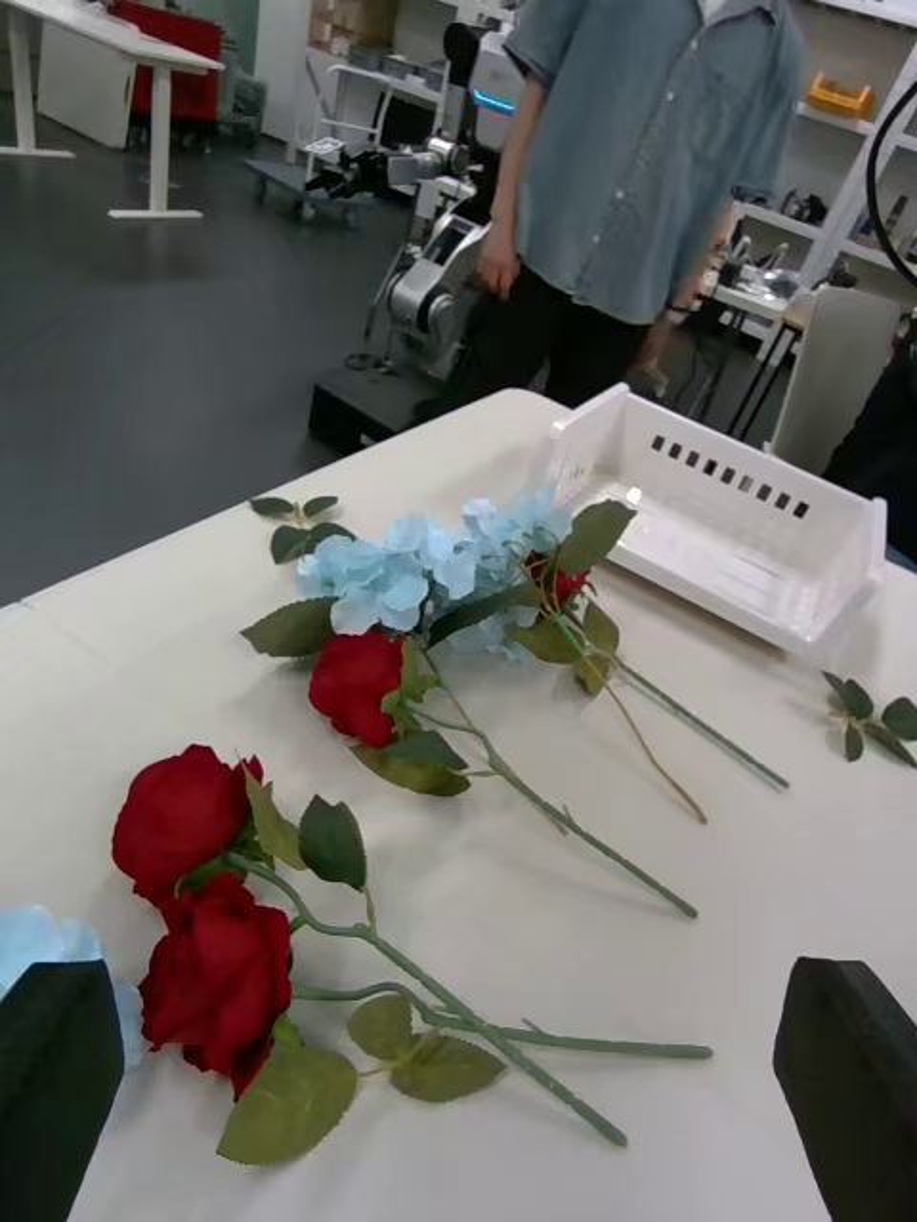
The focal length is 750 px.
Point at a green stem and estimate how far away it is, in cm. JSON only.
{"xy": [421, 1007], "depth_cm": 40.1}
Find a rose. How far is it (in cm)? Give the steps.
Position in the image: (220, 974)
Opposite edges: (183, 1053), (251, 897)
Span in the image = √((251 - 183)² + (1053 - 897)²) = 170 px
Real span ≈ 7.8 cm
Distance from the camera = focal length · real span / span in the image = 750 · 7.8 / 170 = 34.4 cm
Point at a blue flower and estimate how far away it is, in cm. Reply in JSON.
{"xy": [37, 940], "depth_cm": 31.1}
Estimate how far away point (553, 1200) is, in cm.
35.2
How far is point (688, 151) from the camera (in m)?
1.420
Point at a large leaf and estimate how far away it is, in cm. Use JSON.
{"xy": [295, 1100], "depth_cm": 34.2}
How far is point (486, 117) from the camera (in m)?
2.048
